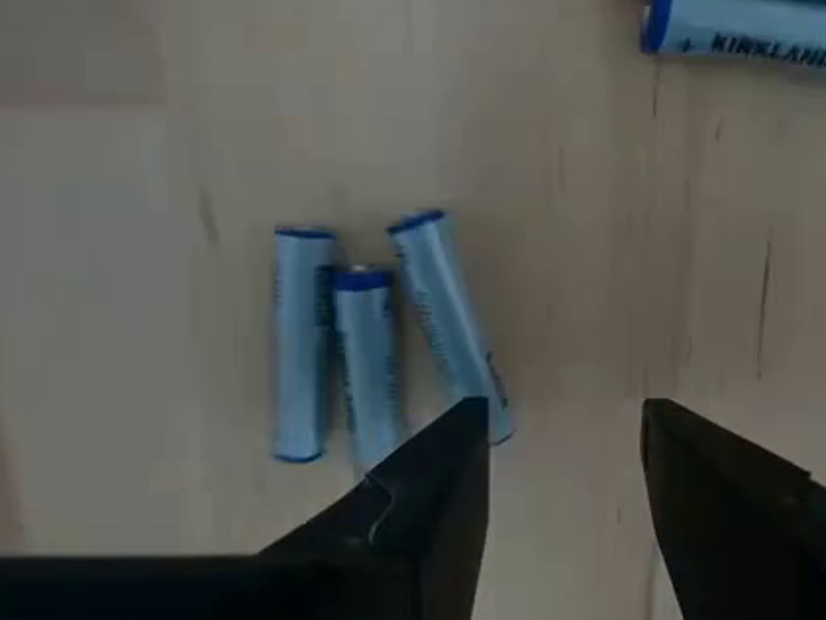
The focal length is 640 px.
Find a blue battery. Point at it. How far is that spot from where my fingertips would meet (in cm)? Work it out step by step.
Where the fingertips would meet: pixel (561, 426), depth: about 10.9 cm
Blue battery: pixel (305, 244), depth: about 10.8 cm
Ahead = object depth - fingertip depth = 10.8 - 10.9 = -0.1 cm
Right of the fingertips: about -4.3 cm
Down from the fingertips: about -3.1 cm
Total distance = sqrt(ahead^2 + right^2 + down^2) = sqrt((-0.1)^2 + (-4.3)^2 + (-3.1)^2) = 5.3 cm
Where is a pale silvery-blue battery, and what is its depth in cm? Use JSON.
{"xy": [361, 283], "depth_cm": 10.9}
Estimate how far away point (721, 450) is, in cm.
8.3
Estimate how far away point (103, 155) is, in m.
0.114
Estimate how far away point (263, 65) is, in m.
0.108
